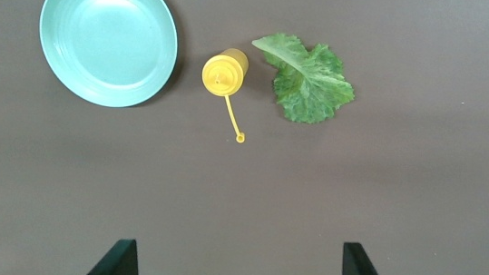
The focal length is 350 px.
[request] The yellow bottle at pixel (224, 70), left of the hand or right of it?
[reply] left
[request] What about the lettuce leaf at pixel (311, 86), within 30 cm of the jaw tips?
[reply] Nope
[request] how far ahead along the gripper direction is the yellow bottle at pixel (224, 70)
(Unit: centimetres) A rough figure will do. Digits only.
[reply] 24
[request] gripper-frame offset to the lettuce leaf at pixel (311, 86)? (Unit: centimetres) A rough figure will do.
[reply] right: 8, up: 7 and forward: 38
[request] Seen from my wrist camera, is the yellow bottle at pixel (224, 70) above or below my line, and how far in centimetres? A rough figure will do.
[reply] up: 9
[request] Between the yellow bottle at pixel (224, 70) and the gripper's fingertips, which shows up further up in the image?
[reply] The yellow bottle at pixel (224, 70)
